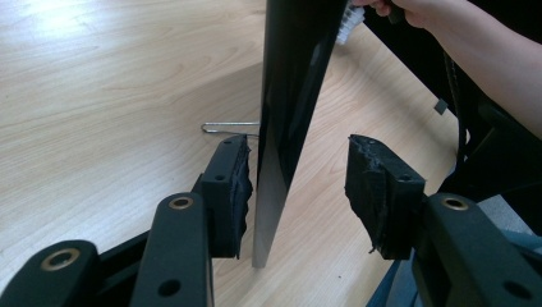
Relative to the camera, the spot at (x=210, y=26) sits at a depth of 40.5 cm.
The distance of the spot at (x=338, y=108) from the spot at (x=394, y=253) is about 36.5 cm.
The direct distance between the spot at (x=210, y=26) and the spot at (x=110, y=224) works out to 30.2 cm.
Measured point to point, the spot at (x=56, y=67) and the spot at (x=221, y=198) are 31.6 cm apart.
